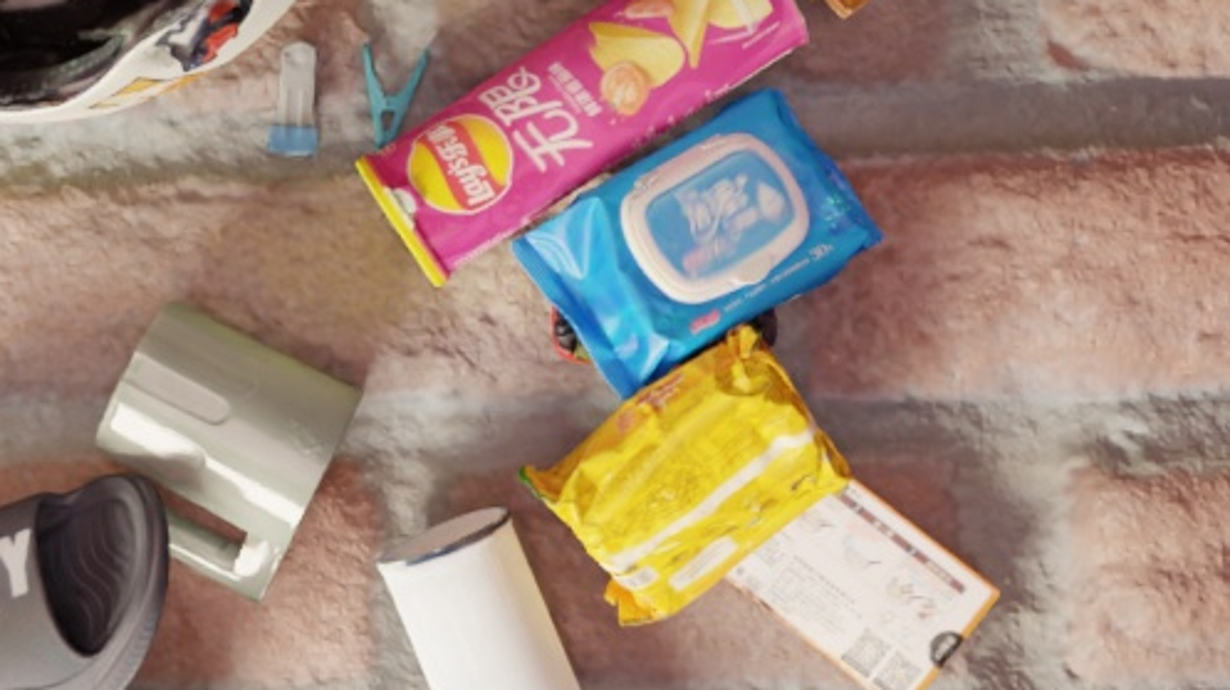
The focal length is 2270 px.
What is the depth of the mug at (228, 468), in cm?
107.2
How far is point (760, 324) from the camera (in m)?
1.060
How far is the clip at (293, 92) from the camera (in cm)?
110.0
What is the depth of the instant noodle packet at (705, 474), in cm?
102.9
